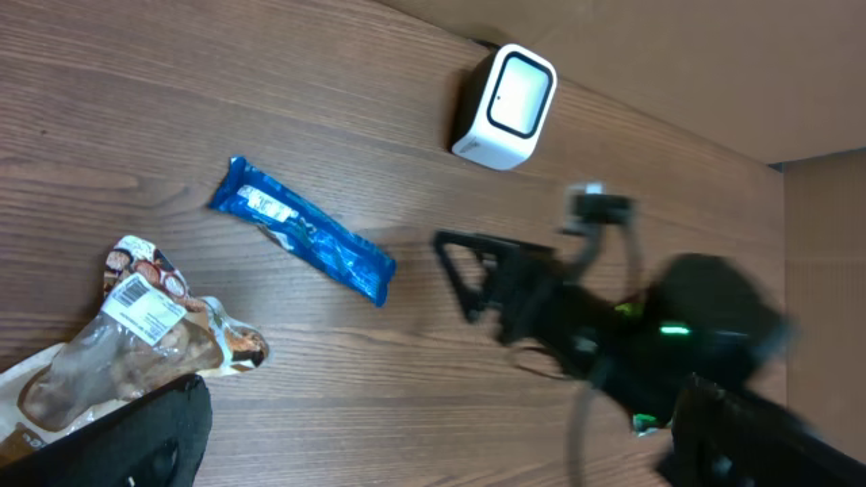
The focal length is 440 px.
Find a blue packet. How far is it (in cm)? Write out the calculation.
Location: (253, 198)
Edge pixels: (223, 180), (389, 279)
Size in the image = √((389 − 223)² + (279 − 180)²) = 193 px
Real size ≈ 18.6 cm
Distance from the camera = focal length × real size / size in the image = 440 × 18.6 / 193 = 42.4 cm
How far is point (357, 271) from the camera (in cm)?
44.5
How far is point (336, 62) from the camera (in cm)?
48.1
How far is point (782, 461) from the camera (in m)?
0.059
